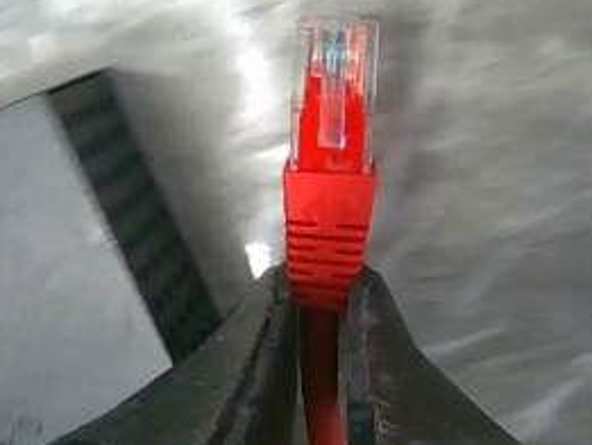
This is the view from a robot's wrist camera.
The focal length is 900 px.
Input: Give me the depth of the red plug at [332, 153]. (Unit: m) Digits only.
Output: 0.126
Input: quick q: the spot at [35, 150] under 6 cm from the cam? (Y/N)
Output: N.
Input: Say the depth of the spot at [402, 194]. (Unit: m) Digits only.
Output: 0.145
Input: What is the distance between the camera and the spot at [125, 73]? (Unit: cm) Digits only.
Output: 14.7
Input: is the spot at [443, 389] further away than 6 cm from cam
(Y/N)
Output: Y.
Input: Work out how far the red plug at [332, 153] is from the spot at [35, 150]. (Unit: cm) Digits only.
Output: 4.2
